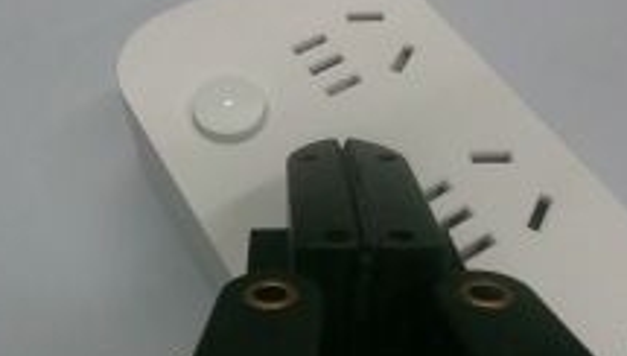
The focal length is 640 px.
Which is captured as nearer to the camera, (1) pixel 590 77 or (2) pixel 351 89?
(2) pixel 351 89

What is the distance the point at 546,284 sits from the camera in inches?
4.28

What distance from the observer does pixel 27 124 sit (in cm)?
16.3

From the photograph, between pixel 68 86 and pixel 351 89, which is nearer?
pixel 351 89

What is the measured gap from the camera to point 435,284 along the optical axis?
78 mm

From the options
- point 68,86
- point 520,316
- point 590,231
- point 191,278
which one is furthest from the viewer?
point 68,86

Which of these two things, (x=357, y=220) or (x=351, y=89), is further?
(x=351, y=89)

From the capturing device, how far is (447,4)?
0.188 m

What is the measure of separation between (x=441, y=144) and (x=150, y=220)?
2.75 inches

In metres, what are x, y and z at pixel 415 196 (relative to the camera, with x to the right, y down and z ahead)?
(0.015, 0.003, 0.091)

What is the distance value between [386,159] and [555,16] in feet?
0.361

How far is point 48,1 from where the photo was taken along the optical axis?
18.7 cm

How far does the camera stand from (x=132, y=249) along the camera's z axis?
0.144 m

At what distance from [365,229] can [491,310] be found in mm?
20

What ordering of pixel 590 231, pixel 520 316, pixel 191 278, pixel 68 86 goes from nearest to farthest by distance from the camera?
pixel 520 316 < pixel 590 231 < pixel 191 278 < pixel 68 86

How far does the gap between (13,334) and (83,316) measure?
0.050 ft

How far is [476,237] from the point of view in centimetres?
11.3

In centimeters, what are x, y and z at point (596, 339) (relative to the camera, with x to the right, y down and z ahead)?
(4.7, 2.7, 10.4)

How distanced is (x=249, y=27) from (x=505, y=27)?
0.082 m

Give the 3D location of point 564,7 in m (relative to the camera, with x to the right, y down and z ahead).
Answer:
(0.072, -0.049, 0.188)

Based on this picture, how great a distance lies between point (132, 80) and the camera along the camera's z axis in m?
0.131

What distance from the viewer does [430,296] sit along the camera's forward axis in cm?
7.7

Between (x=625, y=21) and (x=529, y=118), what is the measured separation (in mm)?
80
